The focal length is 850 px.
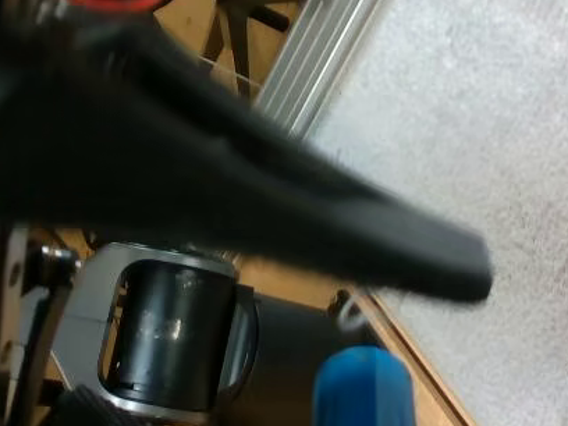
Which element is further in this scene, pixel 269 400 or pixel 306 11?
pixel 306 11

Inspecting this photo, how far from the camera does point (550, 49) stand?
0.467 meters

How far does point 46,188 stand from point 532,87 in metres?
0.392

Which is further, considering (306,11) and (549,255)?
(306,11)

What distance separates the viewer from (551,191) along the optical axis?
0.438 m

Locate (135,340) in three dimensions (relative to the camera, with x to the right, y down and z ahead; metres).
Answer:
(-0.076, 0.066, 0.437)

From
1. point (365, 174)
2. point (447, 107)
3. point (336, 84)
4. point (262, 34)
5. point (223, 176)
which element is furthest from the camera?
point (262, 34)

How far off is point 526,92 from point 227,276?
0.642 ft

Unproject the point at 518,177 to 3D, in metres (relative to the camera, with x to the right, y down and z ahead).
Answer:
(0.128, -0.019, 0.460)

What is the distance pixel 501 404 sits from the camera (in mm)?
426

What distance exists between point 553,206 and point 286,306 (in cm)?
16.8

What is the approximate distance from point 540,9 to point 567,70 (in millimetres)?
49

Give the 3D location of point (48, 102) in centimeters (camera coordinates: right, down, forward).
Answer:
(-3.3, -1.6, 12.3)

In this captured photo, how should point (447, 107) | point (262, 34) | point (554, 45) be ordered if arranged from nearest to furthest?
point (554, 45) < point (447, 107) < point (262, 34)

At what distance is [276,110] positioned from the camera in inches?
26.50

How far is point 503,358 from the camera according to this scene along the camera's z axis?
43.4 cm

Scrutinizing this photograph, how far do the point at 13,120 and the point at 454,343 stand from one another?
377mm

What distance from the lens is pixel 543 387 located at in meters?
0.407

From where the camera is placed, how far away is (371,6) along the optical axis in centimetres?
62.1

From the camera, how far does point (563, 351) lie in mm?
403

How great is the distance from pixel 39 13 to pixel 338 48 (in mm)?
522

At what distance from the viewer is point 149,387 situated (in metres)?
0.430

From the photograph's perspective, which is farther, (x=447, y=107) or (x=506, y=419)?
(x=447, y=107)
